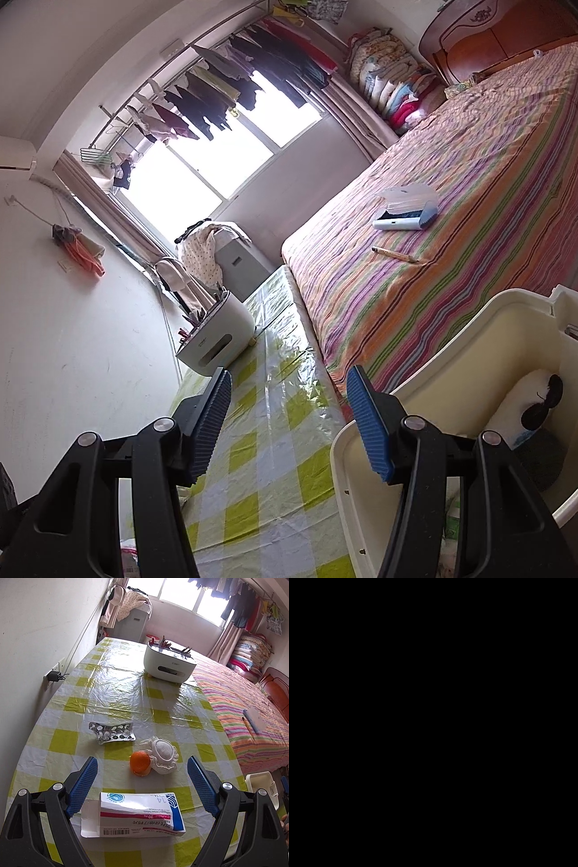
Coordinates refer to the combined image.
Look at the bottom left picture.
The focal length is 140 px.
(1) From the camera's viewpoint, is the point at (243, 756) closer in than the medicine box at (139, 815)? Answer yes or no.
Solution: No.
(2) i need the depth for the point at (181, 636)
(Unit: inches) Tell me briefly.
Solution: The estimated depth of the point at (181, 636) from the camera is 90.5 inches.
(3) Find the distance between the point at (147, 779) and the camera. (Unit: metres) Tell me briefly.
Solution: Relative to the camera, the point at (147, 779) sits at a depth of 0.241 metres.
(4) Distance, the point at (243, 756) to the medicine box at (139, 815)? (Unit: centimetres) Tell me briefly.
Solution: Between the point at (243, 756) and the medicine box at (139, 815), the distance is 51.5 centimetres.
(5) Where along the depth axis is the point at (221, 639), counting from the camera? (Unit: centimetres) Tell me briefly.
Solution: The point at (221, 639) appears at a camera distance of 215.8 centimetres.
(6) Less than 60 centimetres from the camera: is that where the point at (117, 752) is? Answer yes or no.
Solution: Yes.
